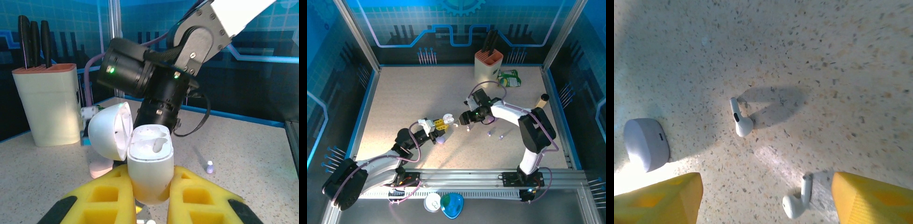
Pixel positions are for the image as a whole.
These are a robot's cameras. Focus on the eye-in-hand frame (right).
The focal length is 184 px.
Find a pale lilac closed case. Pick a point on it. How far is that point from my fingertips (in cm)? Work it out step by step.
Where the fingertips would meet: at (767, 181), depth ≈ 9.3 cm
Pale lilac closed case: at (646, 144), depth ≈ 18.1 cm
Forward = object depth - fingertip depth = 18.1 - 9.3 = 8.8 cm
Right of the fingertips ≈ -11.9 cm
Down from the fingertips ≈ -0.5 cm
Straight-line distance = sqrt(forward^2 + right^2 + down^2) = sqrt(8.8^2 + (-11.9)^2 + (-0.5)^2) = 14.8 cm
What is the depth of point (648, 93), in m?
0.211
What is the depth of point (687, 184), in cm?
7.8
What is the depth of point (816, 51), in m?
0.121
